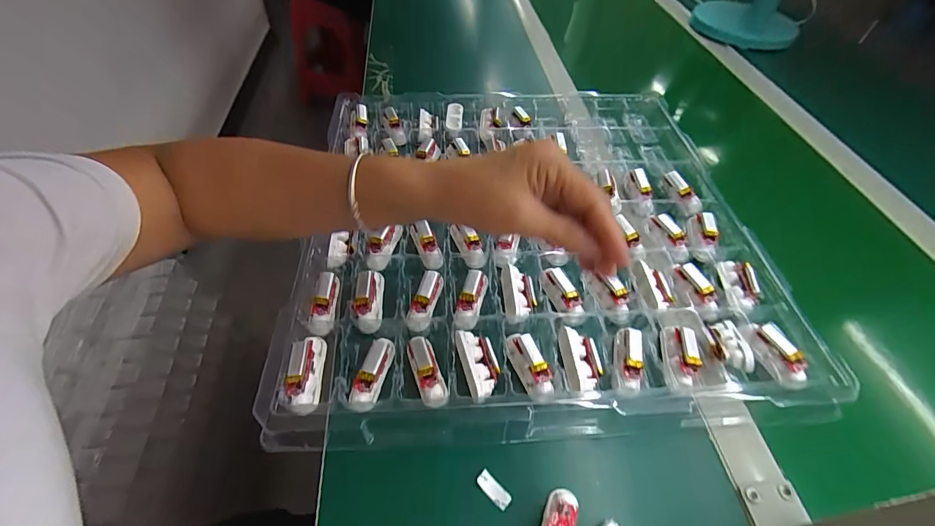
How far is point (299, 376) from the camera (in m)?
0.313
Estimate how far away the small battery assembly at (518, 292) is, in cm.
38.1
